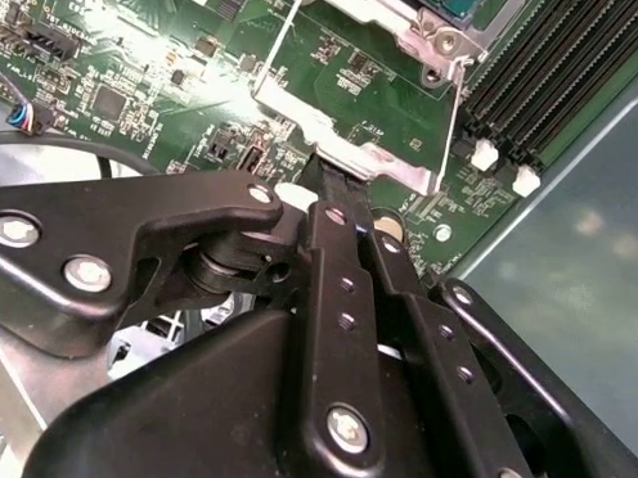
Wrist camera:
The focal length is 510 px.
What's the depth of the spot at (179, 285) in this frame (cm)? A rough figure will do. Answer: I'd say 11 cm.
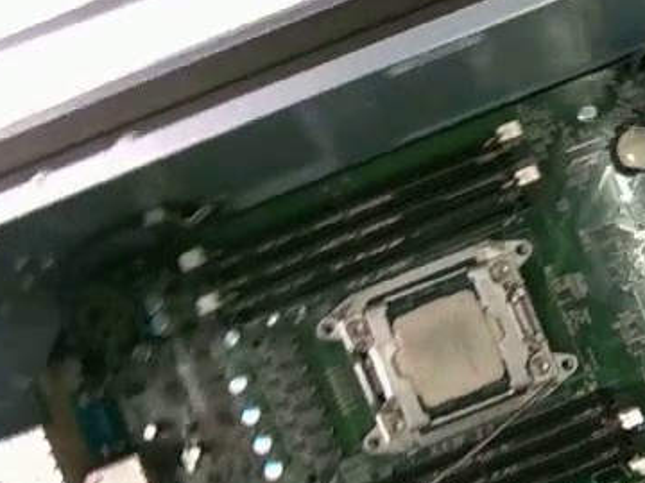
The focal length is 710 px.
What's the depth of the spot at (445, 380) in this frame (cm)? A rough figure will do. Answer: I'd say 31 cm.
